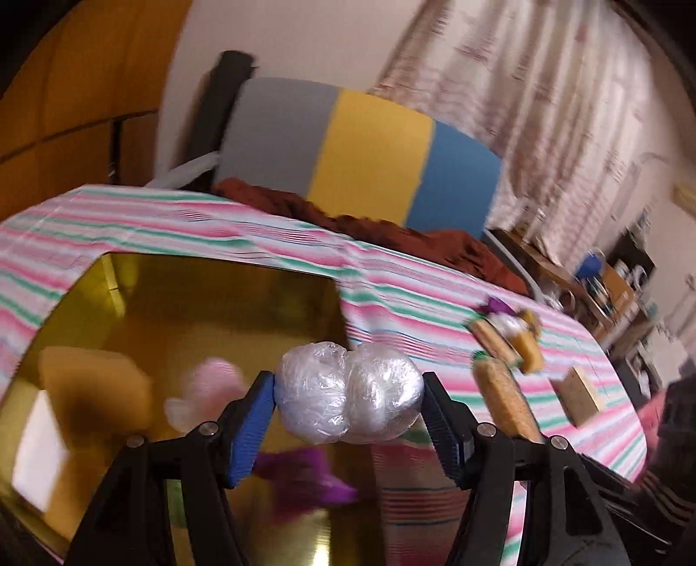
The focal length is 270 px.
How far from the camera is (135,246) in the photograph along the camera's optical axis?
0.293m

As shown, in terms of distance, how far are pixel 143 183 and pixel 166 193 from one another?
90.2 centimetres

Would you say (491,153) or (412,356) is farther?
(491,153)

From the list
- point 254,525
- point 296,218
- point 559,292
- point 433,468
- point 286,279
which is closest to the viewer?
point 254,525

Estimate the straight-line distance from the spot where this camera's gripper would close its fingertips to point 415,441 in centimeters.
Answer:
13.0

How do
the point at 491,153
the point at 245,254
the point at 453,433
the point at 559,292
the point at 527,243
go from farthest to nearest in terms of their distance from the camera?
1. the point at 527,243
2. the point at 559,292
3. the point at 491,153
4. the point at 245,254
5. the point at 453,433

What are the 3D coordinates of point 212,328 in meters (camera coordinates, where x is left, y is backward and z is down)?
(0.133, -0.242, 0.024)

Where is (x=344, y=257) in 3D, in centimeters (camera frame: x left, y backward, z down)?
(0.3, -39.8, -7.1)

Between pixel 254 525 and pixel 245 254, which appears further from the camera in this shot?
pixel 245 254

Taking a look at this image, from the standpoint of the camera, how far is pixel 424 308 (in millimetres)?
381

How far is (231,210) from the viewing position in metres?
0.421

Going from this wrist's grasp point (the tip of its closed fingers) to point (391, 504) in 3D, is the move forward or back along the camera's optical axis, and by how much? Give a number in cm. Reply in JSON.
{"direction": "forward", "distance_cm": 2.9}

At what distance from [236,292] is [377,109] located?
0.904 metres

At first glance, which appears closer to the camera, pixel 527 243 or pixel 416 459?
pixel 416 459

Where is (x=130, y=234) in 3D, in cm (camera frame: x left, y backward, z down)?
(34.0, -31.0, -11.2)

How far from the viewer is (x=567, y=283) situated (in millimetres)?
948

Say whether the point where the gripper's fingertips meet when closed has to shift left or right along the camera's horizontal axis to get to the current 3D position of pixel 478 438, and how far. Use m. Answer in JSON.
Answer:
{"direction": "right", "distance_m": 0.042}

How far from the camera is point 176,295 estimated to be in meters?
0.255

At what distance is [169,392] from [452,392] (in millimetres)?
280

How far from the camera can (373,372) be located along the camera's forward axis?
10.5 centimetres

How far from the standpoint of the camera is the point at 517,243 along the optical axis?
41.22 inches

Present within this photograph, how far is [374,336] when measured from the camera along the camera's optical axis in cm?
30.5

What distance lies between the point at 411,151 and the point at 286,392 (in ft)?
3.291

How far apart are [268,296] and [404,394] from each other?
207mm

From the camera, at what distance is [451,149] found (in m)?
0.869

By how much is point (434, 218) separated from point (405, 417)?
40.14 inches

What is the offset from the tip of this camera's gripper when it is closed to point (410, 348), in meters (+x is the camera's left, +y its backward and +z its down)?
(-0.074, -0.168, 0.015)
